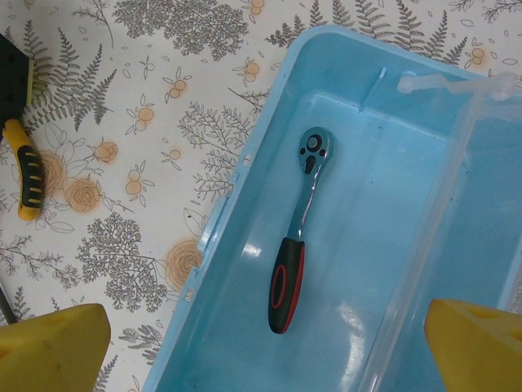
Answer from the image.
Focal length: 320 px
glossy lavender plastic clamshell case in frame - no
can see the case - yes
